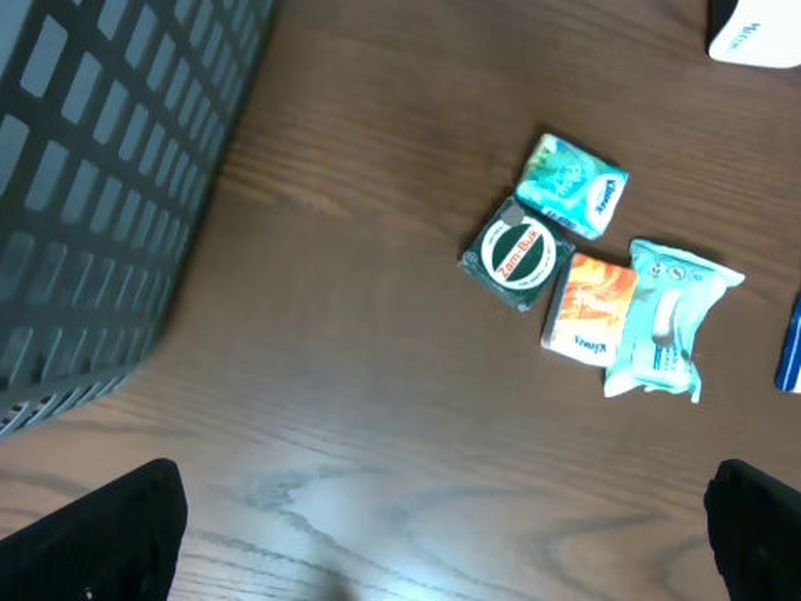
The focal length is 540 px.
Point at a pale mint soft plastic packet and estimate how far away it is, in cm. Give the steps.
Location: (683, 282)
Opposite edges: (662, 390), (689, 254)
Size in pixels = sqrt((689 - 662)**2 + (390 - 254)**2) = 139 px
Actual size ~ 10.5 cm
Depth = focal length * actual size / size in pixels = 540 * 10.5 / 139 = 40.8 cm
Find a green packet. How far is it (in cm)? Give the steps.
Location: (516, 256)
Opposite edges: (490, 290), (543, 221)
Size in pixels = sqrt((543 - 490)**2 + (290 - 221)**2) = 87 px
Actual size ~ 6.5 cm
Depth = focal length * actual size / size in pixels = 540 * 6.5 / 87 = 40.3 cm
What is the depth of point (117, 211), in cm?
25.7
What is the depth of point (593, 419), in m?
0.423
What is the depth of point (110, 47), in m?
0.211
